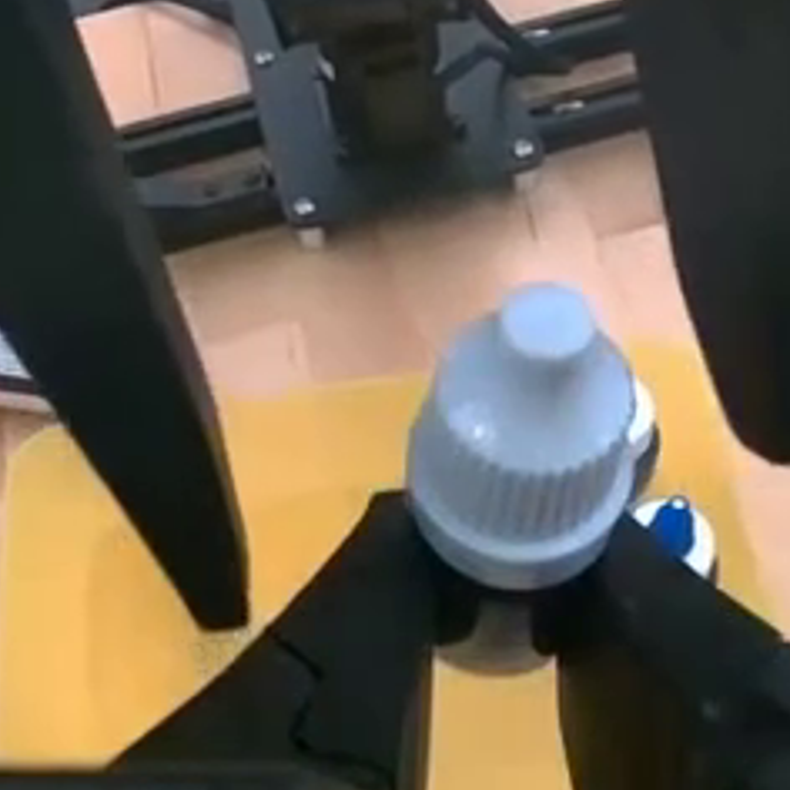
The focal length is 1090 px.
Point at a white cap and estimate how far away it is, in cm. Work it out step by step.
Position in the image: (517, 436)
Edges: (411, 432), (629, 440)
Apparent size = sqrt((629 - 411)^2 + (440 - 432)^2) = 218 px
Actual size ≈ 1.7 cm
Depth = focal length * actual size / apparent size = 1090 * 1.7 / 218 = 8.5 cm
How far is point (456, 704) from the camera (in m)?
0.40
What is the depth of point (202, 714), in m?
0.07
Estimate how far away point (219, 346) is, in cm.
49.6
